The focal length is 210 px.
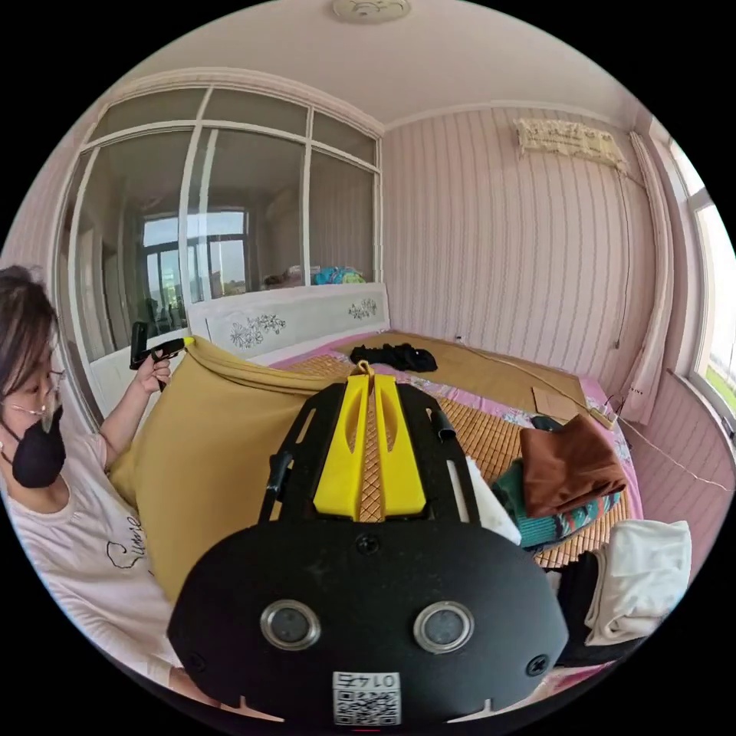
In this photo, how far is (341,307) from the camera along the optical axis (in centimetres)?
184.3

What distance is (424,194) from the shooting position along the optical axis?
1567mm

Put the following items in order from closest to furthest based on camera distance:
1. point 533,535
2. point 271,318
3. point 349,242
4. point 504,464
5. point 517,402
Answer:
point 533,535, point 504,464, point 517,402, point 271,318, point 349,242

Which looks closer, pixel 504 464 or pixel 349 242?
pixel 504 464

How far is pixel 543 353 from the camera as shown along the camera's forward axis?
1457 millimetres

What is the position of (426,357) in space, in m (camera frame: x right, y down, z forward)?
(0.396, -0.125, 1.466)

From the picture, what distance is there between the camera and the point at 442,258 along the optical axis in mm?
1748

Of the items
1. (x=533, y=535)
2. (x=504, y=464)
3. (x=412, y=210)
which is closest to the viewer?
(x=533, y=535)

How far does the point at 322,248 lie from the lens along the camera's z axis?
2.38 meters

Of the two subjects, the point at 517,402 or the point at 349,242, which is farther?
the point at 349,242

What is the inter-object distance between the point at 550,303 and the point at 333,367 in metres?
1.76

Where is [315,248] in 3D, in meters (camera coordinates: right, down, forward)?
(-0.699, -1.630, 2.424)

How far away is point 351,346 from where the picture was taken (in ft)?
5.83

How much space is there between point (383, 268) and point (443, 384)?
5.201 ft

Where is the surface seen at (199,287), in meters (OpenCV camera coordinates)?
(-1.095, -0.567, 1.055)

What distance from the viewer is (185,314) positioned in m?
0.99

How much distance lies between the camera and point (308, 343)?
5.443ft

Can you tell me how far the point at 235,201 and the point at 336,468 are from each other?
6.221 feet

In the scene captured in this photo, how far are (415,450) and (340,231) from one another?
2.70 metres

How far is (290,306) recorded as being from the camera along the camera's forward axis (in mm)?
1484

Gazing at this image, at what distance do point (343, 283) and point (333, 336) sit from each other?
56.6 cm

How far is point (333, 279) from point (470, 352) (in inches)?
56.75

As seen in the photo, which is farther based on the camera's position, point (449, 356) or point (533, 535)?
point (449, 356)
